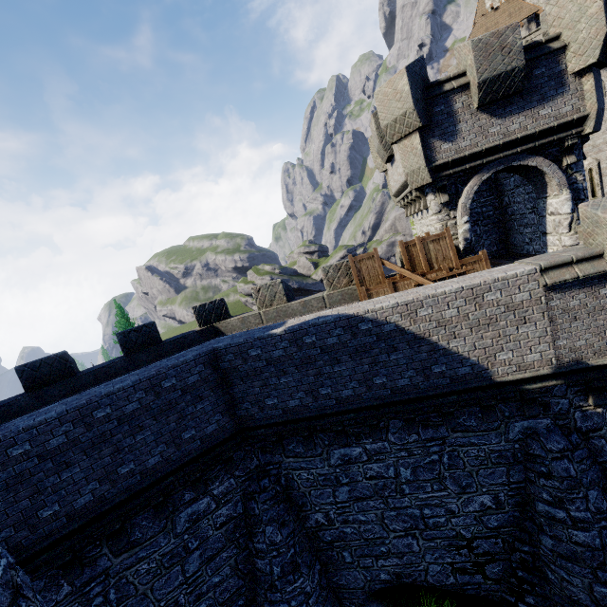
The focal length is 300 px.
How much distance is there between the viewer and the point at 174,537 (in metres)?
8.27

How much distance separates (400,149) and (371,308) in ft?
22.1

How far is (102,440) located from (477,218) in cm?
1666

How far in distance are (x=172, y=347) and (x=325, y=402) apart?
6819 millimetres

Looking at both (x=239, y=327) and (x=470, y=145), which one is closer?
(x=470, y=145)

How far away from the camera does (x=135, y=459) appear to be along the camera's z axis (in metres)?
7.41

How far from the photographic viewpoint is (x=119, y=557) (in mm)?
7578

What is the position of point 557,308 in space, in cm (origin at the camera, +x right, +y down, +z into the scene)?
(576, 12, 689)

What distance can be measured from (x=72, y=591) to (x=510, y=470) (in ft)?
37.2

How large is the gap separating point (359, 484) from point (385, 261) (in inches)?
289

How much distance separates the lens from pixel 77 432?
6.82m

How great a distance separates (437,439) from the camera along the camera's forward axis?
27.9 ft

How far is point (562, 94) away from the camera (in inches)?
372

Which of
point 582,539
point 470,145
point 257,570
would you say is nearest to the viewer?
point 582,539

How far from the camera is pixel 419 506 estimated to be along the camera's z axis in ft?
29.6

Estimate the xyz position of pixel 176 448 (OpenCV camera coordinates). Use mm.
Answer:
(-3307, 3777, 7926)

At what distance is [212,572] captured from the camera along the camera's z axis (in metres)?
8.80

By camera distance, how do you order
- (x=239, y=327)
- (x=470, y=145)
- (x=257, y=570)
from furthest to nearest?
(x=239, y=327), (x=470, y=145), (x=257, y=570)

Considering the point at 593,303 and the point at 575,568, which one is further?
the point at 575,568

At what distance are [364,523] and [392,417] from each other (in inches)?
147

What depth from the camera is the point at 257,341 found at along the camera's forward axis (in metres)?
8.27

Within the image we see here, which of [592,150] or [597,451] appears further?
[592,150]

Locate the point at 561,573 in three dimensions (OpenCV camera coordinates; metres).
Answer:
(6.57, 6.86, 7.72)
